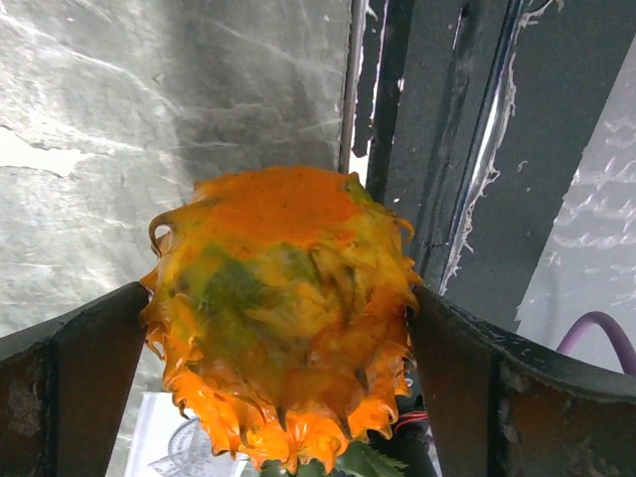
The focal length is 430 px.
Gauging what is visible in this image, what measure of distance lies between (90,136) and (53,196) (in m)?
0.032

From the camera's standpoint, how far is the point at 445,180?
0.668 feet

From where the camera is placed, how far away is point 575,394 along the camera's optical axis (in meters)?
0.062

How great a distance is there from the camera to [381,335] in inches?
4.84

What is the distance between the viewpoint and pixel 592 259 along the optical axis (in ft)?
0.848

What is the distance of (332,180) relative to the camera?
137 millimetres

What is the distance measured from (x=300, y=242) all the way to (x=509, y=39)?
0.125m

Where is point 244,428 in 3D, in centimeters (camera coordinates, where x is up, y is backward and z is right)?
(-4.9, -11.0, -1.9)

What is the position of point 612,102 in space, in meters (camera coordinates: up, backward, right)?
(0.060, -0.197, 0.131)

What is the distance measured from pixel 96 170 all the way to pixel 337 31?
10.7cm

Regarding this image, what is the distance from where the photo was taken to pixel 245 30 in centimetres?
15.0

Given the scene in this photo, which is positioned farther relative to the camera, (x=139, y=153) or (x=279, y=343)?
(x=139, y=153)

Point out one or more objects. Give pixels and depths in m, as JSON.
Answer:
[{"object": "pineapple", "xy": [280, 308], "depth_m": 0.107}]

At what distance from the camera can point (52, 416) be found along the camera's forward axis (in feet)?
0.288

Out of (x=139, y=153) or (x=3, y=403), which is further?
(x=139, y=153)

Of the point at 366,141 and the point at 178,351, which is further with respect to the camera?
the point at 366,141

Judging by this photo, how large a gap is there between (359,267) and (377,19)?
97 mm

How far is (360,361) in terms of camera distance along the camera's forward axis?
117 millimetres
